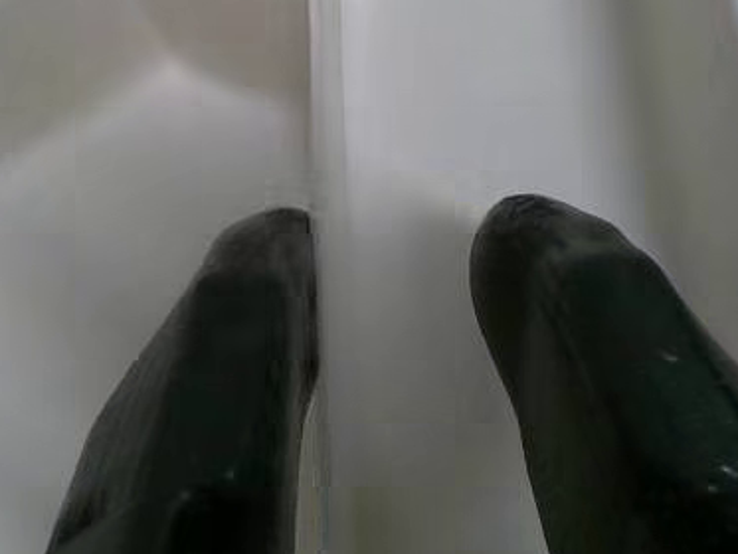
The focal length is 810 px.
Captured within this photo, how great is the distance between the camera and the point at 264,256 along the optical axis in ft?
0.26

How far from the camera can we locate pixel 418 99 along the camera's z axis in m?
0.12

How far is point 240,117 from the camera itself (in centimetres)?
13.1

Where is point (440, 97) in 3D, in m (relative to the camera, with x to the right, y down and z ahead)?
(0.011, -0.028, 0.125)

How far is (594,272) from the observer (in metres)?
0.07

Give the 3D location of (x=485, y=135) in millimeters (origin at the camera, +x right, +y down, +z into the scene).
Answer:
(17, -21, 119)

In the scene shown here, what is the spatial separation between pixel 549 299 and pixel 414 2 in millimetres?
74

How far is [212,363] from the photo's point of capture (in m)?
0.07

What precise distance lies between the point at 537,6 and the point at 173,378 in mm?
90

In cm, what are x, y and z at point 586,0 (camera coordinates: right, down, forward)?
(3.3, -4.2, 12.2)

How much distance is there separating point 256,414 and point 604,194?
0.217 ft

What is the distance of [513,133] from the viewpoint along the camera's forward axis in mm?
118

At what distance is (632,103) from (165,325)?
2.99 inches

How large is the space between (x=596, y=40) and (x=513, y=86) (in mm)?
14

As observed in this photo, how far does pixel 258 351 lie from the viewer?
68mm

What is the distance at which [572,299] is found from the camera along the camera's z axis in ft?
0.23

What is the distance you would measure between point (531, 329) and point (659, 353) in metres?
0.02

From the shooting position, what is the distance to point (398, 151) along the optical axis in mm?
118
